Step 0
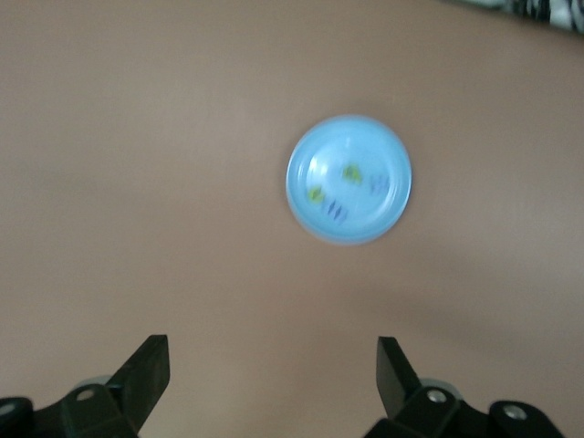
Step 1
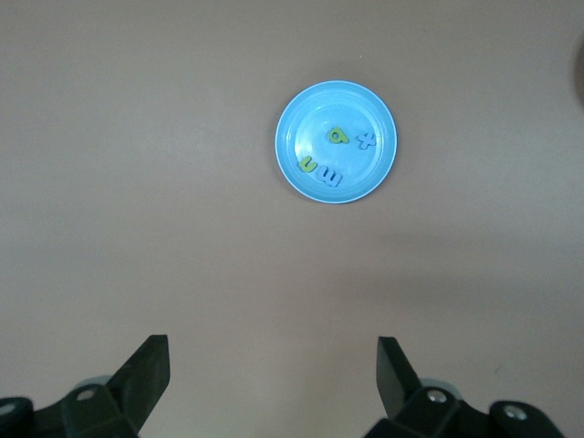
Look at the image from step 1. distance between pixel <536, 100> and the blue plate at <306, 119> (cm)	38.0
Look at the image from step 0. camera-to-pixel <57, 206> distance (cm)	66.1
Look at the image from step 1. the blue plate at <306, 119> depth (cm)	59.7
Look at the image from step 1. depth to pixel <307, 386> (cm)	66.0
